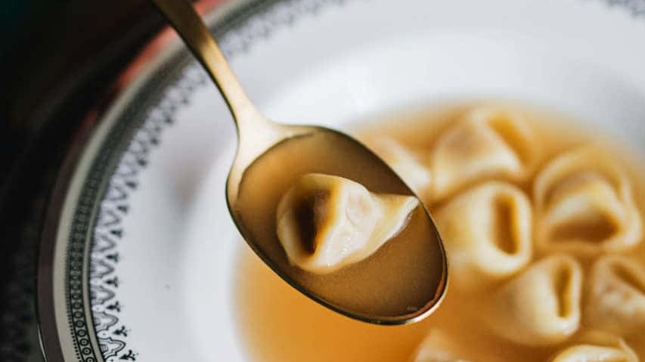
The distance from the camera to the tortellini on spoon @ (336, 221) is 15.2 in.
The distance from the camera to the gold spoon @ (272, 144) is 15.7 in.
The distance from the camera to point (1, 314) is 14.7 in.
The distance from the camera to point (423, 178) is 16.8 in.
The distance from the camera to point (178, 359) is 14.0 in.
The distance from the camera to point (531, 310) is 15.8 in.
